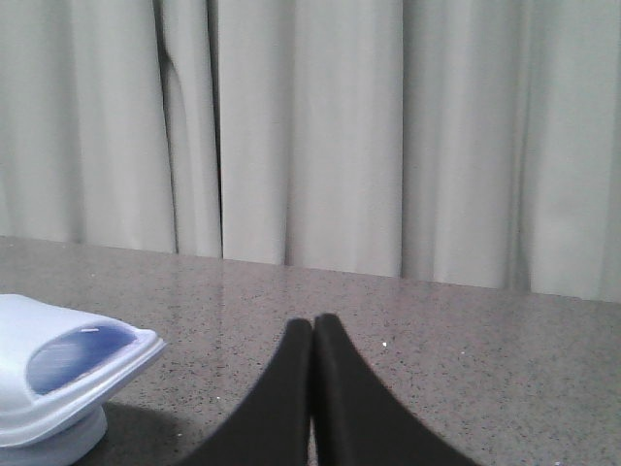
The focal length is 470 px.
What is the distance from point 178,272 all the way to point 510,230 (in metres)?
0.45

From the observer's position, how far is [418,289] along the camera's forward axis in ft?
2.01

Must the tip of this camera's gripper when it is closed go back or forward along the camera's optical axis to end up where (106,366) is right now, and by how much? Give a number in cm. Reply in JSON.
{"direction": "forward", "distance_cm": 13.9}

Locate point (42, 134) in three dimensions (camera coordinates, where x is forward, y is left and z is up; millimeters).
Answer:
(730, 414, 135)

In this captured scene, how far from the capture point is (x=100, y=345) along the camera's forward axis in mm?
282

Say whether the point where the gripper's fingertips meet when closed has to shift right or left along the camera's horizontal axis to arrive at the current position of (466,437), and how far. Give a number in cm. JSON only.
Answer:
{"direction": "right", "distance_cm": 10.5}

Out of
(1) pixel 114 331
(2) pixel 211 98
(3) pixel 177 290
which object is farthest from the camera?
(2) pixel 211 98

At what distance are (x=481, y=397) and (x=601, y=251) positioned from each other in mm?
345

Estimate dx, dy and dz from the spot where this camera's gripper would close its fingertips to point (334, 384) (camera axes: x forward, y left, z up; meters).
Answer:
(-0.035, -0.003, 0.004)

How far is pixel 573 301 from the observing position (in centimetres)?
59.6

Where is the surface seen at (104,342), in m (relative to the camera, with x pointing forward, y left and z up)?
(0.283, 0.124, -0.070)

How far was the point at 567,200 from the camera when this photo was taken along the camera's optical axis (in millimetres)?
606

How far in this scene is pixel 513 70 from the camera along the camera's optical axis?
0.59m

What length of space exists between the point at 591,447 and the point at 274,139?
19.43 inches

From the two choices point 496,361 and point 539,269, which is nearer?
point 496,361

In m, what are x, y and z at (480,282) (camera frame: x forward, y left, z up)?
(0.641, -0.224, -0.079)

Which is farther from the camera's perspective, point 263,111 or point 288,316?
point 263,111

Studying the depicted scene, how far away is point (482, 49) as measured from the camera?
0.58 meters

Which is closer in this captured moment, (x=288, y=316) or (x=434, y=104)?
(x=288, y=316)

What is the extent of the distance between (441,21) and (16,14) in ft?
1.96

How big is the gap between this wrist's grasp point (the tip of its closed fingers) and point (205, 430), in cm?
25.1

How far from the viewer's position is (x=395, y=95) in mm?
614

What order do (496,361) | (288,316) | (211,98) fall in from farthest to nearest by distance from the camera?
(211,98)
(288,316)
(496,361)

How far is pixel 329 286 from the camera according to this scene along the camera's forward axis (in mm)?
611

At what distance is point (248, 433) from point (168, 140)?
2.273 ft

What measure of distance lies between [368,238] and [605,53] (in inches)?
14.15

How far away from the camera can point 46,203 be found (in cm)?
75.6
